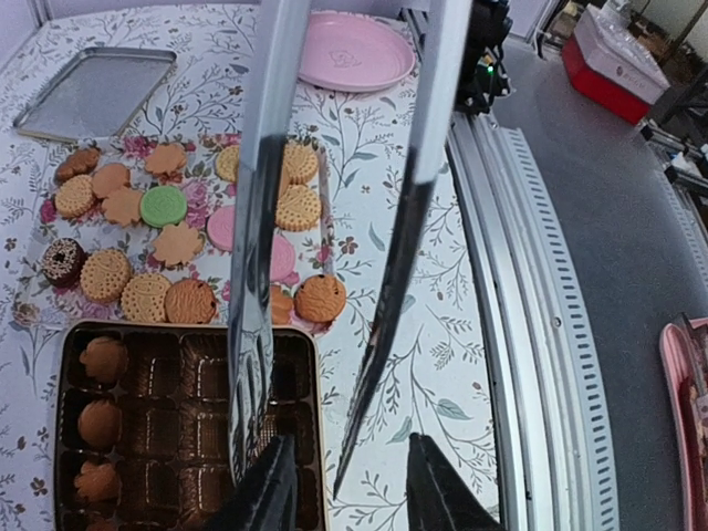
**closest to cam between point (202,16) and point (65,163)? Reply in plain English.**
Of point (202,16) and point (65,163), the camera is closer to point (65,163).

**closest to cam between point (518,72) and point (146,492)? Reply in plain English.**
Of point (518,72) and point (146,492), the camera is closer to point (146,492).

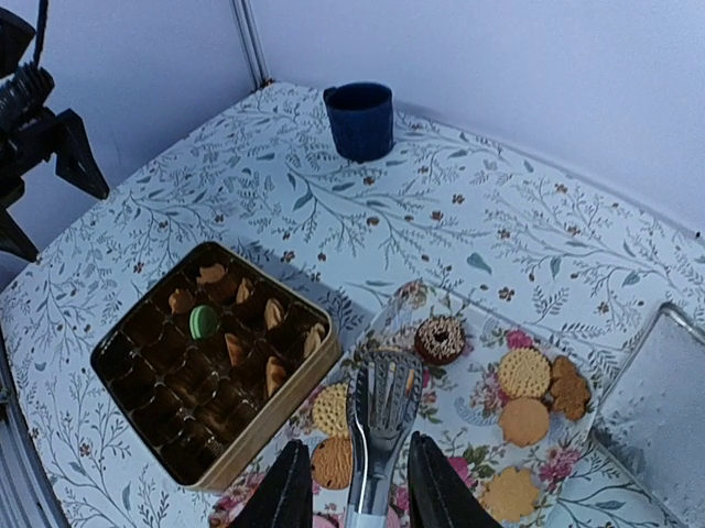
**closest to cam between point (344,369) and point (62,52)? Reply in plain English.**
Of point (344,369) and point (62,52), the camera is closer to point (344,369).

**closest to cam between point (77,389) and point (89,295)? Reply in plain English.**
Of point (77,389) and point (89,295), the camera is closer to point (77,389).

